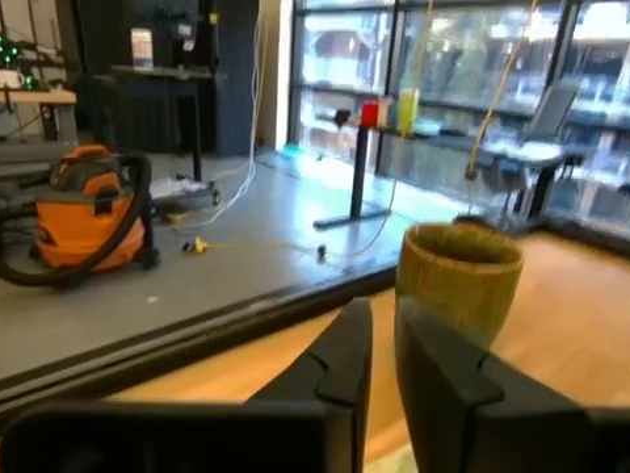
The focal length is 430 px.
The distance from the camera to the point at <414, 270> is 34 centimeters.
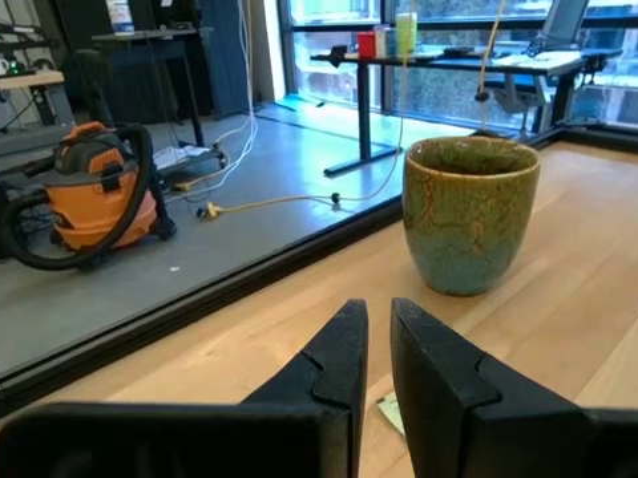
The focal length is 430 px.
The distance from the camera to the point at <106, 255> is 238 centimeters.
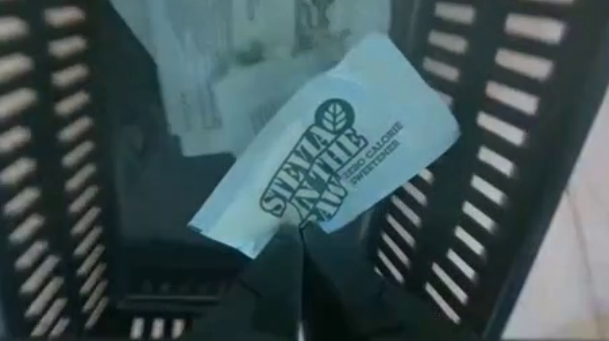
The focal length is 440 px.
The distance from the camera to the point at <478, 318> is 11 centimeters.
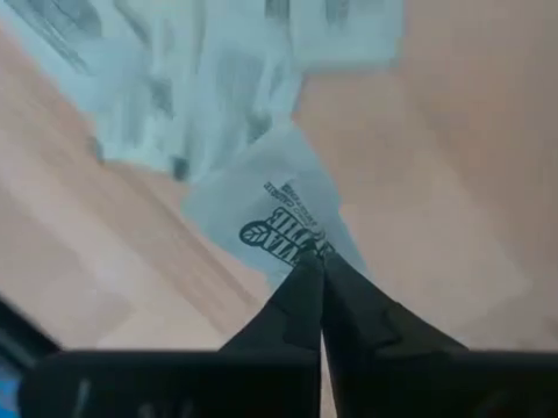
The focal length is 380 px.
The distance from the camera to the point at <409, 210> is 14 centimeters.
